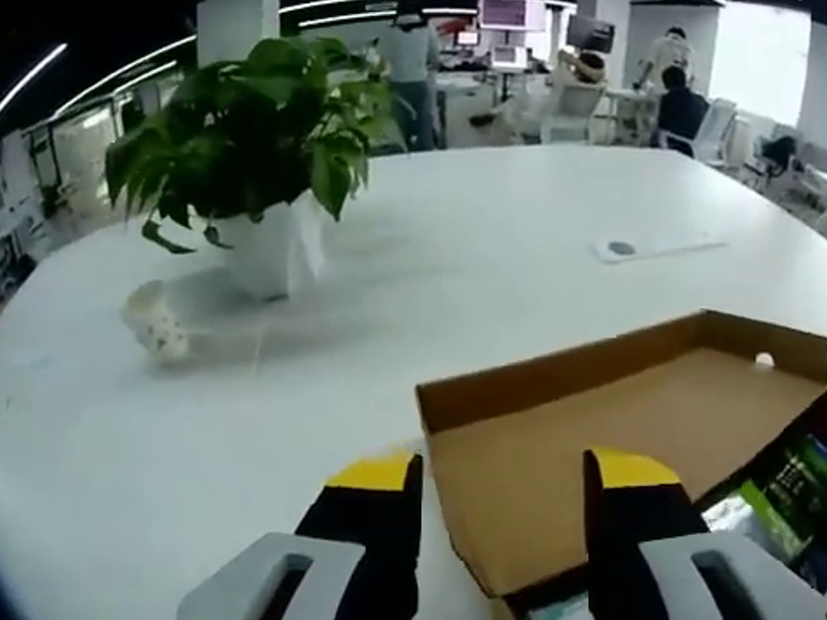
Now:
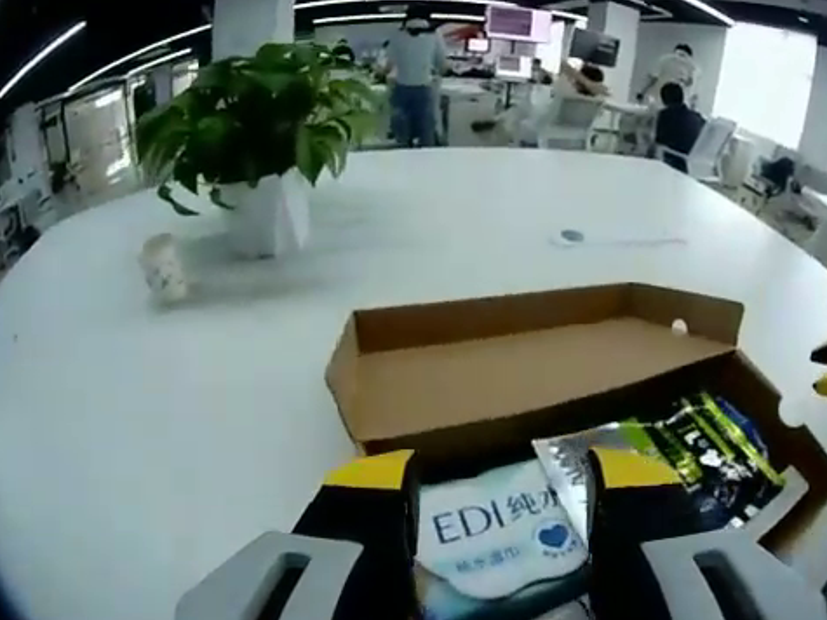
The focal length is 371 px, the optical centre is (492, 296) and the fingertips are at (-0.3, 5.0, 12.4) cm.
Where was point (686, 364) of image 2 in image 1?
[795, 417]
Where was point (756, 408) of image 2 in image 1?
out of view
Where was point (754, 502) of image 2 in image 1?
out of view
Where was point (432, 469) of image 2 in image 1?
[549, 587]
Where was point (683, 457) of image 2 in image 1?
[793, 511]
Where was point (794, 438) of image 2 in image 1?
out of view
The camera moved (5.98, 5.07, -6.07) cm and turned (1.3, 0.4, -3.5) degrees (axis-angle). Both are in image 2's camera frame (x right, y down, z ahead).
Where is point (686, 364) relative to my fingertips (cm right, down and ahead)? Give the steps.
Same point in image 1: (795, 417)
Lens distortion: too large to triangulate
Estimated depth ≈ 24.3 cm
Right of the camera ≈ 14.3 cm
Down from the camera ≈ 5.0 cm
Offset = (right, down, depth) - fingertips = (14.3, 5.0, 24.3) - (-0.3, 5.0, 12.4) = (14.6, 0.0, 11.9) cm
If I closed now, would that point be between the fingertips? no
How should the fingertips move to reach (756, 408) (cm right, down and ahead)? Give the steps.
Same point in image 1: out of view, so can't triangulate
Estimated depth ≈ 23.3 cm
Right of the camera ≈ 21.3 cm
Down from the camera ≈ 9.0 cm
Offset = (right, down, depth) - fingertips = (21.3, 9.0, 23.3) - (-0.3, 5.0, 12.4) = (21.6, 4.0, 10.9) cm
If I closed now, would that point be between the fingertips? no
